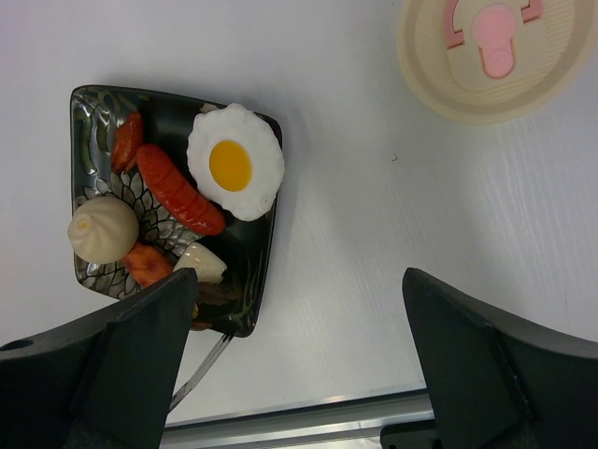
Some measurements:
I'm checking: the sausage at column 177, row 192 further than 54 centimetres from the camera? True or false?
false
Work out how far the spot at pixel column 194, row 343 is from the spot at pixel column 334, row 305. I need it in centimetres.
15.3 centimetres
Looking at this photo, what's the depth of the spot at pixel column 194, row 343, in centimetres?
36.7 centimetres
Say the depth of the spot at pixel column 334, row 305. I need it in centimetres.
31.5 centimetres
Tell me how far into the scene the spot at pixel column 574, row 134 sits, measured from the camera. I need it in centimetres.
23.7 centimetres
